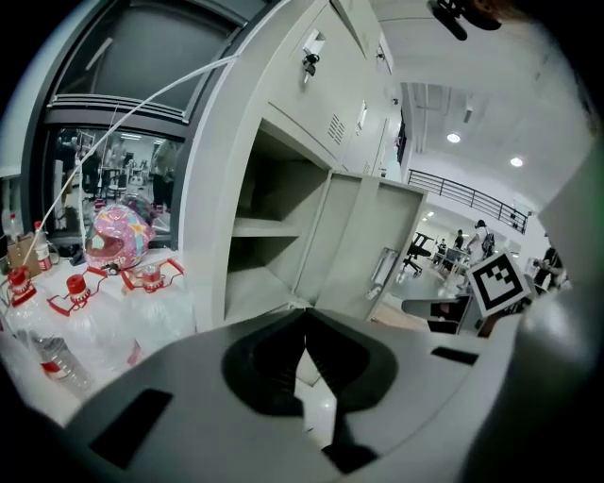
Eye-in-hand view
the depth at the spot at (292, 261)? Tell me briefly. Estimated at 19.4 inches.
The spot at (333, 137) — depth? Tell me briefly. 12.8 inches, roughly.
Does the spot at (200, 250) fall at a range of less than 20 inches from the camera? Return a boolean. True
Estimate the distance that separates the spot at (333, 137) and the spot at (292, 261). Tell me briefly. Estimated: 15.9 inches.
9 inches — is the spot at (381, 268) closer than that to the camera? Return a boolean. False
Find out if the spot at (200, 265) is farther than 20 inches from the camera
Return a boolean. False
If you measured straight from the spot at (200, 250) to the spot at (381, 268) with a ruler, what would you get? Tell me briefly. Straight line: 16.3 inches.
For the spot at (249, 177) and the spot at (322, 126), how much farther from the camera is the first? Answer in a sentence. The gap is 12.9 inches.
